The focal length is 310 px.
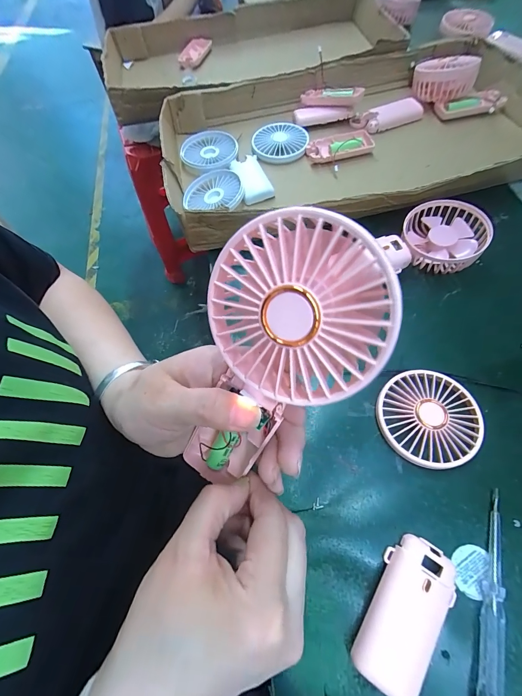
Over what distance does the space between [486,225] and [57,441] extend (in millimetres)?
448

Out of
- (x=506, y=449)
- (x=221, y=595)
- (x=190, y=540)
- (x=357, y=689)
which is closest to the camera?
(x=221, y=595)

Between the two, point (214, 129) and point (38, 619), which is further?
point (214, 129)

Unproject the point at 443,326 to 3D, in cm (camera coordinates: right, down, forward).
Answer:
(19.6, -2.3, 33.7)

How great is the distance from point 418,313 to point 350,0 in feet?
2.412

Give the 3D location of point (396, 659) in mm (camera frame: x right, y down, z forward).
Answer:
(89, 205, 207)

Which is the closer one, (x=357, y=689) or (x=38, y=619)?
(x=38, y=619)

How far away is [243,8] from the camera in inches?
25.63

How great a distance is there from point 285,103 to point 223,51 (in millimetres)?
279

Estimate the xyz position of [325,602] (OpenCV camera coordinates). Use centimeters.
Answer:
(4.9, 19.3, 23.9)

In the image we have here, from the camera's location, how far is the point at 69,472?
19.1 centimetres

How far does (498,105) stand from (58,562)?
2.446 feet

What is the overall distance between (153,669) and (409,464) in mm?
228

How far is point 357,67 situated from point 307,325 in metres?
0.598

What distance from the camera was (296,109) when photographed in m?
0.513

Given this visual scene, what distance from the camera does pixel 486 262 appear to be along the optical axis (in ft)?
1.194

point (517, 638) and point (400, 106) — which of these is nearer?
point (517, 638)

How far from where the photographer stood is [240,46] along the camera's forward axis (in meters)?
0.659

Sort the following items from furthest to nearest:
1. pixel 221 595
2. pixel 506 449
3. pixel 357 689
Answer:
pixel 506 449 > pixel 357 689 > pixel 221 595

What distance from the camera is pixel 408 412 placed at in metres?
0.286

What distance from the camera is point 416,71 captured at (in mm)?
494

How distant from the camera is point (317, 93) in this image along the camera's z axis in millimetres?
500

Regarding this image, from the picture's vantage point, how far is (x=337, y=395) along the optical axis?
5.71 inches
